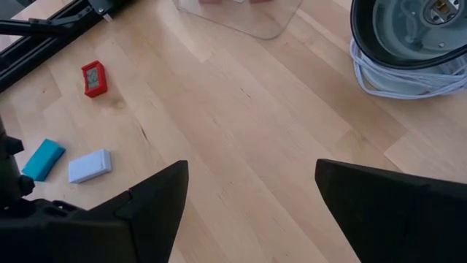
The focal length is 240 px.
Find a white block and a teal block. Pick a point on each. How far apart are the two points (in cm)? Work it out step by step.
White block: pixel (91, 165), depth ≈ 36.0 cm
Teal block: pixel (49, 152), depth ≈ 38.2 cm
Difference in the image plane ≈ 8.5 cm
Depth difference = 38.2 − 36.0 = 2.2 cm
Straight-line distance = √(difference in the image plane² + depth difference²) = √(8.5² + 2.2²) = 8.8 cm
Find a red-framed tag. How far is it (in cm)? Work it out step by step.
Location: (93, 69)
Edge pixels: (84, 80), (105, 77)
Apparent span = √((105 − 84)² + (80 − 77)²) = 21 px
Actual span ≈ 4.0 cm
Distance from the camera = focal length × actual span ÷ apparent span = 240 × 4.0 ÷ 21 = 45.7 cm
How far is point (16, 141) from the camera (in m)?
0.208
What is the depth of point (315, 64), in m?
0.360
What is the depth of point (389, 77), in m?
0.301
